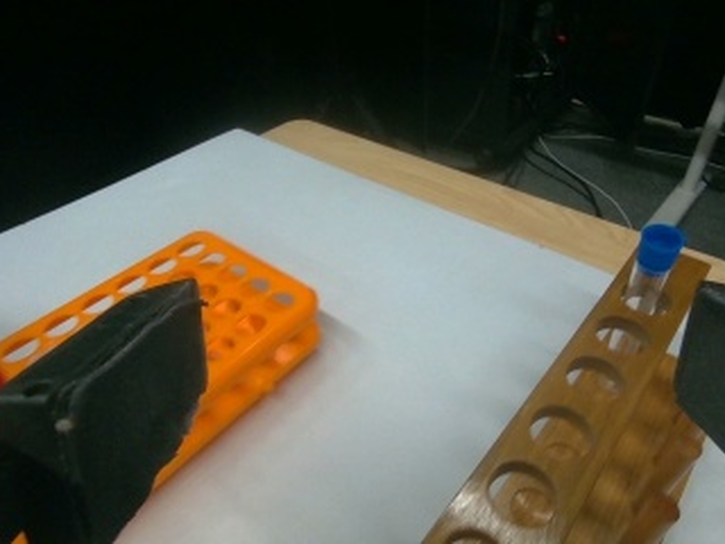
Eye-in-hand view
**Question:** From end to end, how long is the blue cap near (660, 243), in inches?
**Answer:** 0.8

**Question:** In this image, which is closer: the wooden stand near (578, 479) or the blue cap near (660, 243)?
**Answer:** wooden stand

